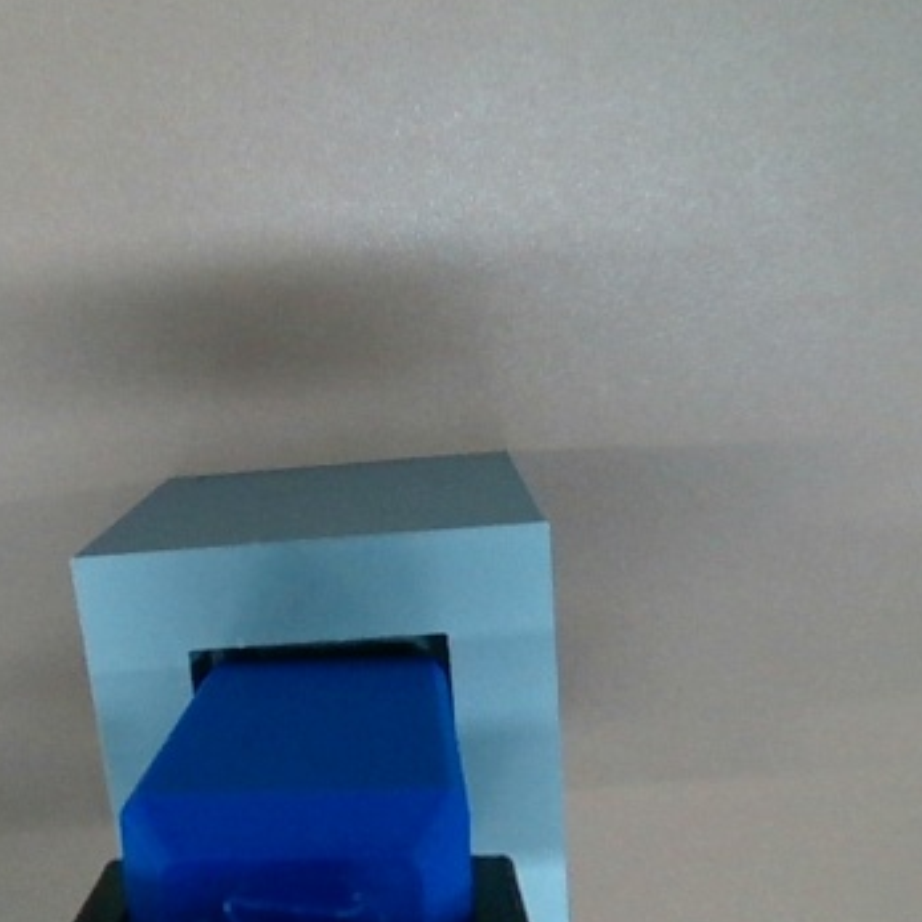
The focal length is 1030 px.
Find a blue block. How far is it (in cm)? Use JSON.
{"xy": [296, 827], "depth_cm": 13.5}
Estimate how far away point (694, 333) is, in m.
0.25
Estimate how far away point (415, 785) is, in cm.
14.1
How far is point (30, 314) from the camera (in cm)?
25.8
